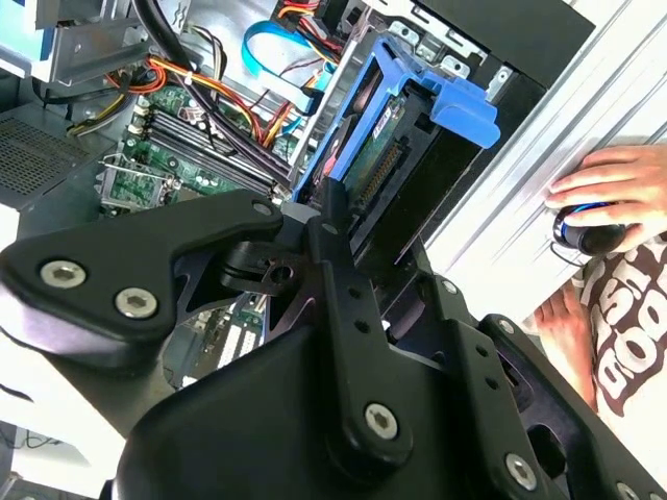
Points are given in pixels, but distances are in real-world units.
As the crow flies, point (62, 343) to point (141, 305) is 0.5 in.
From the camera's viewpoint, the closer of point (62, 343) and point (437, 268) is point (62, 343).
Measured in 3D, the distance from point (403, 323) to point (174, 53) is 10.3 in.
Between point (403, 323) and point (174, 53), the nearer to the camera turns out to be point (403, 323).
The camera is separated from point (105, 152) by 15.8 in.
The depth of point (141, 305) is 2.6 in.
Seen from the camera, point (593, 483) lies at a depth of 3.1 in.
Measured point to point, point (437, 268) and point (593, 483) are 17.0 in apart.
